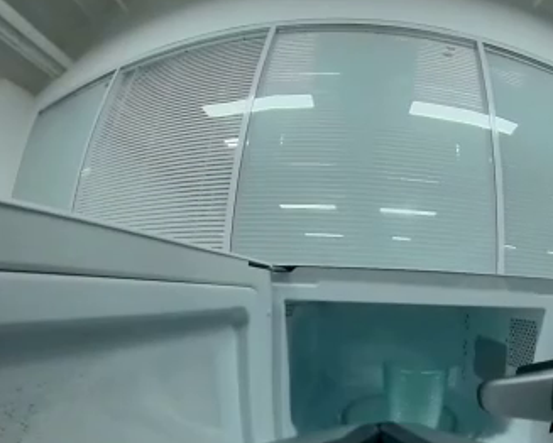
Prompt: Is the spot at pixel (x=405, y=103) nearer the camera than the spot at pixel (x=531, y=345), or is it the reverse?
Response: the spot at pixel (x=531, y=345)

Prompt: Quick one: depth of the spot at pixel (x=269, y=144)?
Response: around 1.150 m

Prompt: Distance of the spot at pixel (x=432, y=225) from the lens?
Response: around 0.849 m

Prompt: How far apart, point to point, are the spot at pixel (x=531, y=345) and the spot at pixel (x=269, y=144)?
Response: around 1.128 m

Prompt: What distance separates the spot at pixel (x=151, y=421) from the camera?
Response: around 0.116 m

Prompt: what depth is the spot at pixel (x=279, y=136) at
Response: around 1.148 m

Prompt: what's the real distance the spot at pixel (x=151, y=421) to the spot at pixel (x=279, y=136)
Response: around 1.133 m

